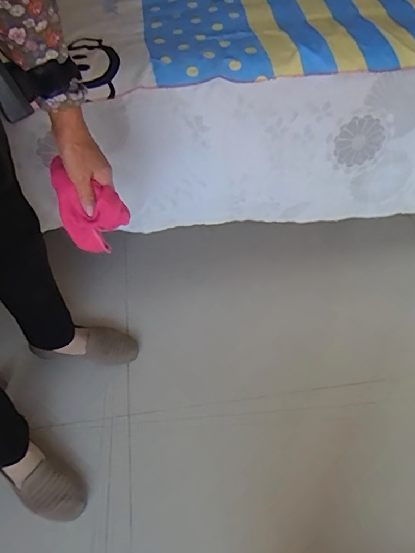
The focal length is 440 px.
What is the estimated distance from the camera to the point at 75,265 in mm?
1118

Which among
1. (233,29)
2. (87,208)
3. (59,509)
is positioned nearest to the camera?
(87,208)

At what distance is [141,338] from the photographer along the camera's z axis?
1077 millimetres

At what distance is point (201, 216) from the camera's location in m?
1.03

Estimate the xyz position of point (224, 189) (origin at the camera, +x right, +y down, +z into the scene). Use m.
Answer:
(0.037, -0.193, 0.966)

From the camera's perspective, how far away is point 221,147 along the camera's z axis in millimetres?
874

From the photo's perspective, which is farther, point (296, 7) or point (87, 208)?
point (296, 7)

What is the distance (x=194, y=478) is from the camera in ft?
2.81

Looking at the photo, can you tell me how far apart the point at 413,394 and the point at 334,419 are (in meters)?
0.18

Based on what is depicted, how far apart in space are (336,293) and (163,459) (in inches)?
22.82

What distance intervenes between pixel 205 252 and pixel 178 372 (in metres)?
0.35

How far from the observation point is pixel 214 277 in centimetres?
117.9

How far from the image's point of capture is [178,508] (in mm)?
838

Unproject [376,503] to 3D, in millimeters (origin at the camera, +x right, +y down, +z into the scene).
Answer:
(317, 427, 816)

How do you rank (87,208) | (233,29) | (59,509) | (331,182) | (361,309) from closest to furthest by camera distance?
(87,208) → (59,509) → (233,29) → (331,182) → (361,309)

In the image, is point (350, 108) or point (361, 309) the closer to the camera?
point (350, 108)

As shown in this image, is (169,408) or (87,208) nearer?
(87,208)

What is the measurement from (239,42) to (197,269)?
55.9cm

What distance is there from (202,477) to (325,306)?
503 millimetres

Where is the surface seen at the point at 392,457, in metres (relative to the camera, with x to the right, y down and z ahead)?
(0.372, 0.363, 0.870)

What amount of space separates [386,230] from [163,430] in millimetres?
796

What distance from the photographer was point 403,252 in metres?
1.16

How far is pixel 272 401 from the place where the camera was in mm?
971
